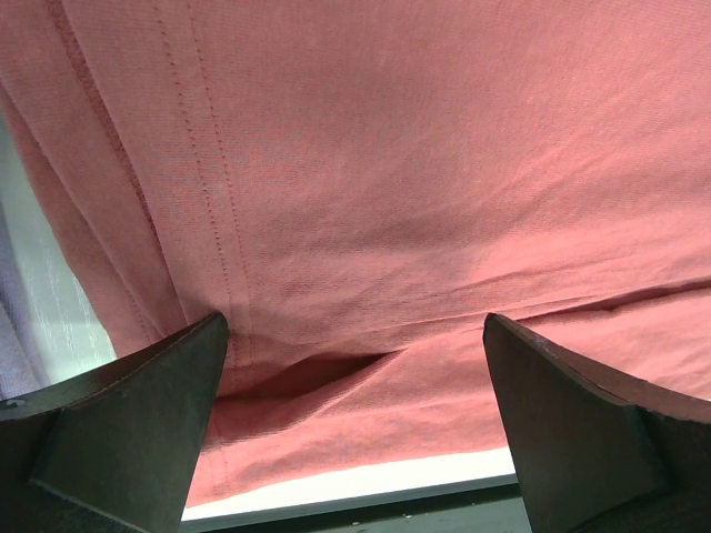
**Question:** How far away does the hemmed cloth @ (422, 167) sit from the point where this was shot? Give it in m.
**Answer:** 0.124 meters

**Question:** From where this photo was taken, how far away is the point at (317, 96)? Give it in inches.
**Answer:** 4.1 inches

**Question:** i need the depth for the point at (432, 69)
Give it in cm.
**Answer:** 10.6 centimeters

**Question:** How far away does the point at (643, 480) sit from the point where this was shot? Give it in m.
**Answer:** 0.064 meters

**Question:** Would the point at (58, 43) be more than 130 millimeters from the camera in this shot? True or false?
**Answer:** false

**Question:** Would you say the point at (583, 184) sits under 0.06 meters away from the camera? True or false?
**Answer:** false

